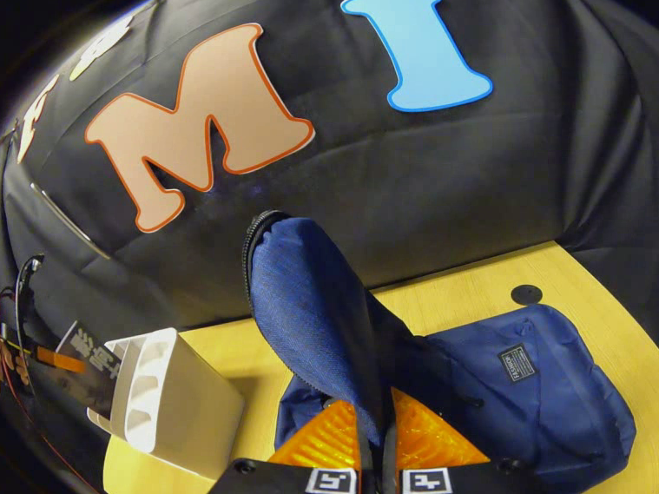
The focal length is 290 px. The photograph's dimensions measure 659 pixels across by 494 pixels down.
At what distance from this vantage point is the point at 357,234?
0.459 m

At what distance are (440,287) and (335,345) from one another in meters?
0.412

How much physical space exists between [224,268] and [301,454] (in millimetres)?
487

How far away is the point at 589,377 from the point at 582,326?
144 millimetres

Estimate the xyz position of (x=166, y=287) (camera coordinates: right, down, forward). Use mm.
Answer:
(-386, 92, 562)

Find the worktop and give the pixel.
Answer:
(633, 346)

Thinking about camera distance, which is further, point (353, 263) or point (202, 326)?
point (202, 326)

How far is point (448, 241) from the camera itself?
0.451 m

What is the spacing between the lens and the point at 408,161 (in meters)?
0.385

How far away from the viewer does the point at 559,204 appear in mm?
380

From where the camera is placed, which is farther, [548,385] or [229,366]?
[229,366]

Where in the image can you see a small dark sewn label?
(517,362)

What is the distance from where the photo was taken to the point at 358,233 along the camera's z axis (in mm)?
457

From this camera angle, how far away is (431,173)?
39.0cm

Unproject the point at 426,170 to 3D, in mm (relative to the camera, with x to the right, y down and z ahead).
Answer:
(142, -135, 389)

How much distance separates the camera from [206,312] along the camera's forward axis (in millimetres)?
602

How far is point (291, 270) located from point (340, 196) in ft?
1.063

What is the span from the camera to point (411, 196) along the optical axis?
41.4 centimetres

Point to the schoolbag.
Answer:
(537,399)

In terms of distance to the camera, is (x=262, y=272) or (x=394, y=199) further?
(x=394, y=199)
